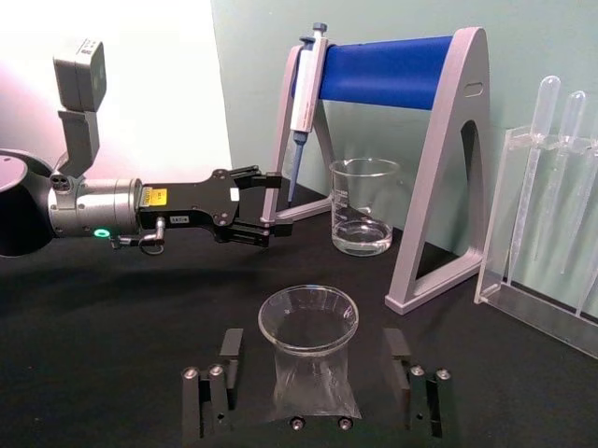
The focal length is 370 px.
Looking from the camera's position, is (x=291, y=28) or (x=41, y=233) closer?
(x=41, y=233)

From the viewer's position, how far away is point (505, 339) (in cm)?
34.9

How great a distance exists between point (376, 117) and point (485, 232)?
9.51 inches

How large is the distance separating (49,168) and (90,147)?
11.4 centimetres

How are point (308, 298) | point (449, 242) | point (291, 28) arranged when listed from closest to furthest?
point (308, 298)
point (449, 242)
point (291, 28)

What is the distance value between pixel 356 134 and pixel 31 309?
1.699 ft

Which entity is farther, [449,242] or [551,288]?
[449,242]

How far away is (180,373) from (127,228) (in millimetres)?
144

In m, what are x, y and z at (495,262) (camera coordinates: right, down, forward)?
(0.215, 0.042, 0.396)

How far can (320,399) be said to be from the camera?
16.3cm

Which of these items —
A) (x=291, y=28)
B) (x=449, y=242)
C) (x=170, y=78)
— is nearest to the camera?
(x=449, y=242)

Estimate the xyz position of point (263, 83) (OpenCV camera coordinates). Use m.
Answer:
(-0.077, -0.319, 0.832)

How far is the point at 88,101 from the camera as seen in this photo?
0.267 metres

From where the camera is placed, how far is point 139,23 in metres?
0.880

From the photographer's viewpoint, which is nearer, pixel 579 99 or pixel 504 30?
pixel 579 99

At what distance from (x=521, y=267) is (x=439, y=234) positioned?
119mm

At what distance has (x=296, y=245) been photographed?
545mm

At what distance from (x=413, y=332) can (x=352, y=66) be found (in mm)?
314

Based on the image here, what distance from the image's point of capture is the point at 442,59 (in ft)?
1.127

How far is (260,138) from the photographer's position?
915 mm

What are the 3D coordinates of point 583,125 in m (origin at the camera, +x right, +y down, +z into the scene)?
(0.235, -0.081, 0.299)

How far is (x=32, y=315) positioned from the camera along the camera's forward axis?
417mm

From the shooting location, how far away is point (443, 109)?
1.108 feet
